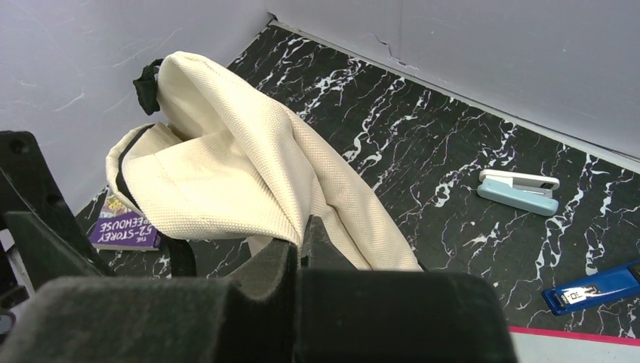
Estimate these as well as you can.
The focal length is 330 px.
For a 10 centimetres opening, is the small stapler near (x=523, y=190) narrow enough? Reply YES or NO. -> YES
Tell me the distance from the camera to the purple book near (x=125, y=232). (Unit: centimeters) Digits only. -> 58.9
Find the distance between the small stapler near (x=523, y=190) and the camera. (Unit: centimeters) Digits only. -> 46.8
